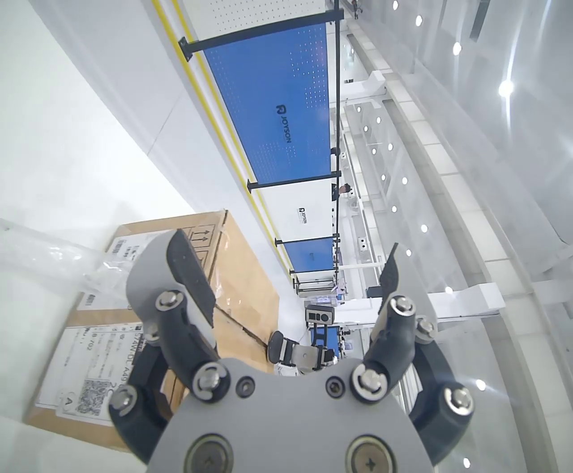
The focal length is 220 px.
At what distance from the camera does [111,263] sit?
0.259m

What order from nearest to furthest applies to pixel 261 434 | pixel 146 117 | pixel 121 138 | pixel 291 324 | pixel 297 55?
1. pixel 261 434
2. pixel 121 138
3. pixel 146 117
4. pixel 297 55
5. pixel 291 324

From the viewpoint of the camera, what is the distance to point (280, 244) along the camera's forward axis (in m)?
3.975

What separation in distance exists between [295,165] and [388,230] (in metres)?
7.098

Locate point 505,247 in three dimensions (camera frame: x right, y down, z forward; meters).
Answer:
(6.248, 0.333, 5.901)

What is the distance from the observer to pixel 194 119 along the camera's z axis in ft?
5.270

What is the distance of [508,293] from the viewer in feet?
18.303

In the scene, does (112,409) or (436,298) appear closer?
(112,409)

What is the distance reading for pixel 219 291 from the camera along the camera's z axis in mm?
239

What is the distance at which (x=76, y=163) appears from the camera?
242 millimetres

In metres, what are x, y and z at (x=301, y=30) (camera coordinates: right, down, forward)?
(0.060, -1.461, 1.435)

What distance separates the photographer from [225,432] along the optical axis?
0.177ft

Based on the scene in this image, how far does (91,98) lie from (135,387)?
1.206 ft

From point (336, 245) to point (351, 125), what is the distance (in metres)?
7.770

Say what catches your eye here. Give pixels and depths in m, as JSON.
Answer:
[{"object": "box", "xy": [241, 277], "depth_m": 0.305}]

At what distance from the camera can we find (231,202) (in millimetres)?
2195

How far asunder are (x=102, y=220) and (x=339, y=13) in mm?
1922

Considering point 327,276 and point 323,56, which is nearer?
point 323,56
